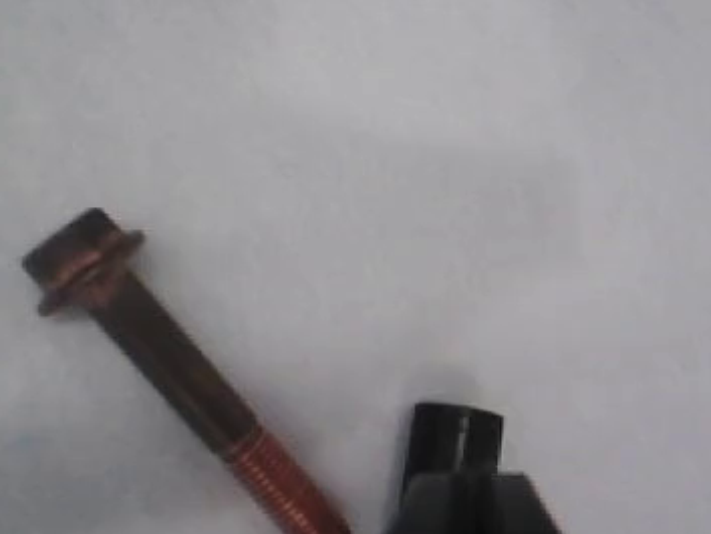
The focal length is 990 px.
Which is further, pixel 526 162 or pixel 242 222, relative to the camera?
pixel 526 162

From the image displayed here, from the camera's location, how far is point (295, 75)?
7.95 inches

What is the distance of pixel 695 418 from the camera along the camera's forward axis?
22.9 cm

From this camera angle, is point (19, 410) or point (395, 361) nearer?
point (19, 410)

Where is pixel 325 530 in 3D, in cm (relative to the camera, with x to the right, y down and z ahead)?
(-0.5, 4.8, 18.1)

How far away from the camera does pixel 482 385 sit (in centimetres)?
20.8

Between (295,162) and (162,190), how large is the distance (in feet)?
0.09

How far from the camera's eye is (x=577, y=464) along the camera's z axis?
21.5cm

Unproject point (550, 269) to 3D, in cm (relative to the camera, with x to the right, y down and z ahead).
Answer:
(4.4, 0.0, 21.9)

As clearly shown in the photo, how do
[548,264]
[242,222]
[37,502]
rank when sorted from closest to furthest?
1. [37,502]
2. [242,222]
3. [548,264]

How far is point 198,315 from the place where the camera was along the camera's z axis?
7.39 inches

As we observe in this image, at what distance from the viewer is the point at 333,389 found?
19.6cm

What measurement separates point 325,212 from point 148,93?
4.0 cm

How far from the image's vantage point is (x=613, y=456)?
219mm

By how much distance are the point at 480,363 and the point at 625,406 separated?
0.128 ft

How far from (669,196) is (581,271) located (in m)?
0.03

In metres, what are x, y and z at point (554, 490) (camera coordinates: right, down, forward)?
(0.043, 0.048, 0.212)

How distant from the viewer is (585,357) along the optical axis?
21.9 centimetres

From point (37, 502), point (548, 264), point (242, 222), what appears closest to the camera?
point (37, 502)

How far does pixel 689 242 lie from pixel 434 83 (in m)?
0.08

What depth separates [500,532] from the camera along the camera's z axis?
0.10 meters

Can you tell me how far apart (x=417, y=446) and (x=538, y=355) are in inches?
1.67
